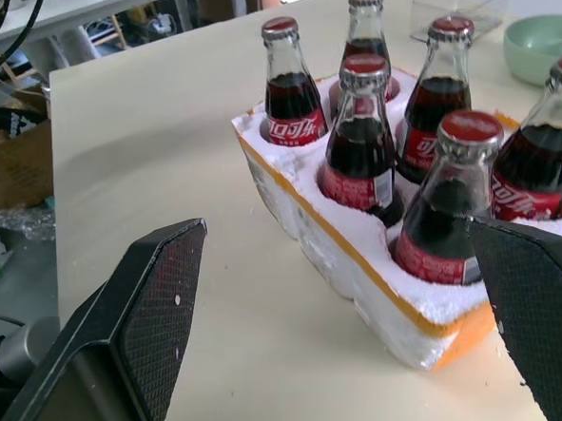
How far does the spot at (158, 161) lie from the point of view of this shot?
47.1 centimetres
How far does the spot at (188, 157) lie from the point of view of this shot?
46.4 centimetres
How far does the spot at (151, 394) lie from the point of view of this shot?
6.7 centimetres
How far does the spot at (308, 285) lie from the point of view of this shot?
31.0 centimetres
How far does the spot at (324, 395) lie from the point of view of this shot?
25.0 centimetres
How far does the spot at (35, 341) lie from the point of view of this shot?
43.3 centimetres
